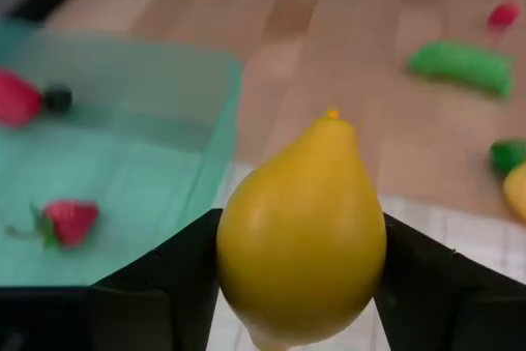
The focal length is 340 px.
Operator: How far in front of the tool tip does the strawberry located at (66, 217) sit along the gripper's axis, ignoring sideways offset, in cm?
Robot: About 9.2 cm.
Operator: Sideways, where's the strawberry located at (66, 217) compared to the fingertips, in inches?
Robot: 5.4 in left.
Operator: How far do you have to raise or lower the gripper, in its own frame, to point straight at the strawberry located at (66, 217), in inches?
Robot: 1.9 in down.
